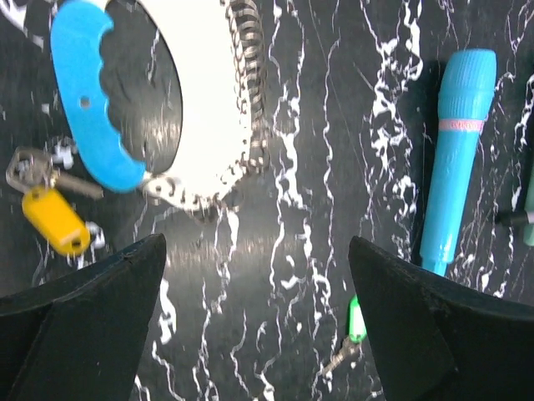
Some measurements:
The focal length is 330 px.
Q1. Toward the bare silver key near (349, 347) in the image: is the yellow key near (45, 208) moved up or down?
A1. down

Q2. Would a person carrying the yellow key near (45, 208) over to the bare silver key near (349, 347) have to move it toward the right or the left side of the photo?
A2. right

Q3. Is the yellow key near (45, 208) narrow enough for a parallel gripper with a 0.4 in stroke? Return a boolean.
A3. false

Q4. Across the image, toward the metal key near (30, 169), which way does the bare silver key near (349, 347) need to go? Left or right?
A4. left

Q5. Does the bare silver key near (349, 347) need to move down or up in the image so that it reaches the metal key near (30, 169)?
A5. up

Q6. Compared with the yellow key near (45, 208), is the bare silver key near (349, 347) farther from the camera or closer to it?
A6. farther

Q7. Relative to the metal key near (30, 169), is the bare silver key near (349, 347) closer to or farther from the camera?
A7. farther

